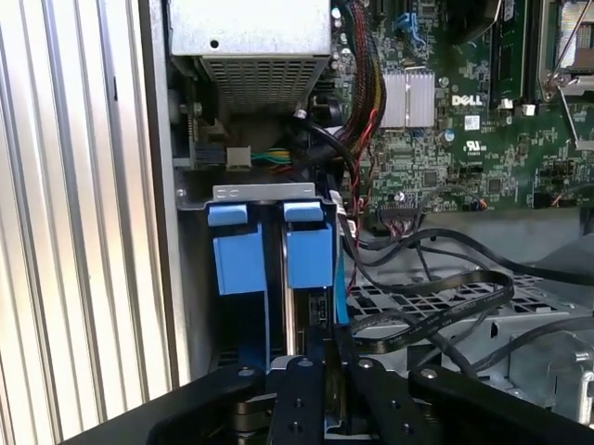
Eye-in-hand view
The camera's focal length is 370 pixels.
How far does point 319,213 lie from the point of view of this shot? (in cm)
roughly 15.9 centimetres
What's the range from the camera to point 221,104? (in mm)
roughly 202 millimetres
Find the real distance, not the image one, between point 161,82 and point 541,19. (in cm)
roughly 31.8 centimetres
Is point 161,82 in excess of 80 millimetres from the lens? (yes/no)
yes
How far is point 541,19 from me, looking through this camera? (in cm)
roughly 29.6 centimetres
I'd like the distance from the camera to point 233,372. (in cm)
roughly 10.1 centimetres
